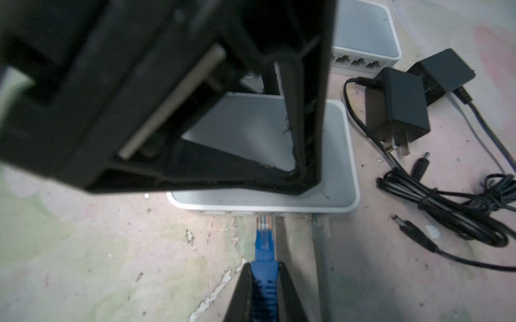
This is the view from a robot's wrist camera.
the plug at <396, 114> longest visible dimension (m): 0.066
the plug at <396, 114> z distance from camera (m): 0.130
